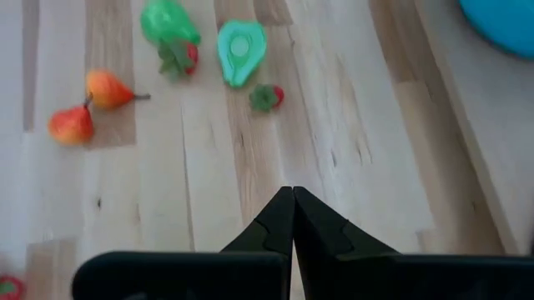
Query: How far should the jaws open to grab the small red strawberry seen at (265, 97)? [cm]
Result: The small red strawberry seen at (265, 97) is roughly 3.2 centimeters across.
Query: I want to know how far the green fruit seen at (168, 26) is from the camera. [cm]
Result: Along the camera's viewing axis, the green fruit seen at (168, 26) is 25.9 centimeters out.
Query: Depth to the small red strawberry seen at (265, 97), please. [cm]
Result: From the viewpoint of this photo, the small red strawberry seen at (265, 97) is 25.7 centimeters away.
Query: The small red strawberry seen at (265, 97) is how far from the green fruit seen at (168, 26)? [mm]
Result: The segment joining the green fruit seen at (168, 26) and the small red strawberry seen at (265, 97) has a length of 116 millimeters.
